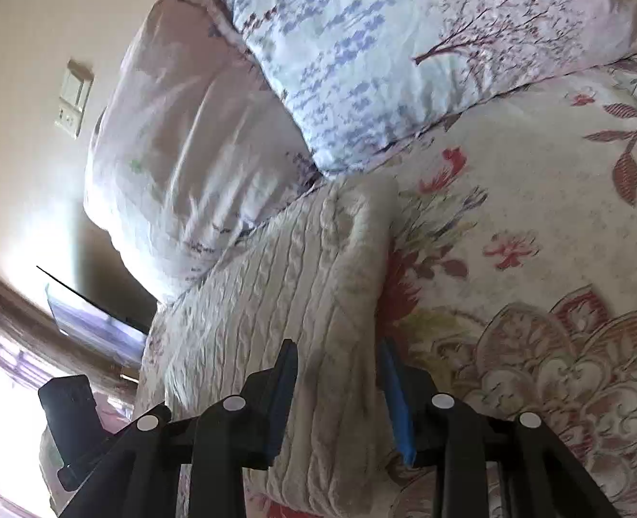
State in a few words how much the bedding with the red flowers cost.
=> Can't tell from the photo.
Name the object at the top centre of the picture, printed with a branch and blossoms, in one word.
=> Pillow
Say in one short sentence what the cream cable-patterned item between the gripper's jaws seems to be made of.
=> It seems to be made of knitted fabric.
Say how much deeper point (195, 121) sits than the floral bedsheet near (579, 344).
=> It's 21.9 centimetres deeper.
